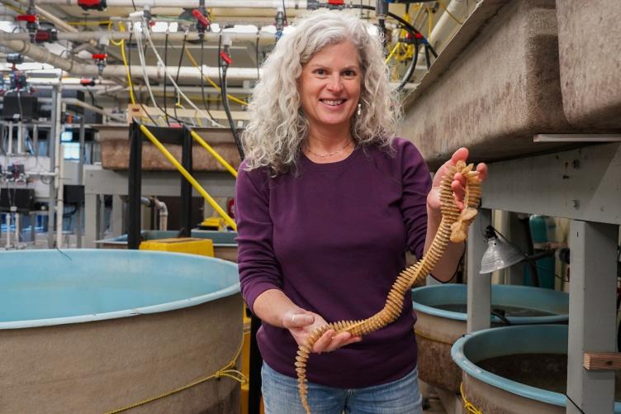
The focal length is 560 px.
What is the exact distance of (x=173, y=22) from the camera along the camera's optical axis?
11.3ft

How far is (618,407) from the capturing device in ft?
3.86

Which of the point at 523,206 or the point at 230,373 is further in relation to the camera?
the point at 230,373

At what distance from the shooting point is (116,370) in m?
1.30

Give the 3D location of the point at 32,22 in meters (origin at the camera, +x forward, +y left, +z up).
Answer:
(3.80, 1.88, 1.24)

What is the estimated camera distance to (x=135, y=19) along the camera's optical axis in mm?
3328

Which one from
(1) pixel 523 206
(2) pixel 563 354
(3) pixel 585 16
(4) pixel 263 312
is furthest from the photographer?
(2) pixel 563 354

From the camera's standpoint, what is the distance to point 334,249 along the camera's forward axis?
91cm

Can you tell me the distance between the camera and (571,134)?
0.84 meters

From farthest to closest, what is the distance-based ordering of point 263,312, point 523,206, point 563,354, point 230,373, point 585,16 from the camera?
point 563,354, point 230,373, point 523,206, point 263,312, point 585,16

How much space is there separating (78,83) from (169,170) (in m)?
3.71

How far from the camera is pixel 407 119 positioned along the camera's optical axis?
81.8 inches

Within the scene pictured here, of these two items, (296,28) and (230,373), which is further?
(230,373)

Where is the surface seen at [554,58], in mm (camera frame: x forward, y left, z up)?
(805, -349, 212)

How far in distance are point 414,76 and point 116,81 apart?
3.16m

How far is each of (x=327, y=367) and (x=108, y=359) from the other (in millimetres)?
613

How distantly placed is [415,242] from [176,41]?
4473mm

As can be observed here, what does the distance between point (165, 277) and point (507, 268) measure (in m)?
2.14

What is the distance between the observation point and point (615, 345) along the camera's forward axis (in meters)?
1.11

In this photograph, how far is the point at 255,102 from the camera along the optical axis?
109 centimetres

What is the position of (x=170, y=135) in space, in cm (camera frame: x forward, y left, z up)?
(289, 72, 37)

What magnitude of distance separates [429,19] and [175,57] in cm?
435

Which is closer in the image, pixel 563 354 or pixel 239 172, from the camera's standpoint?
pixel 239 172
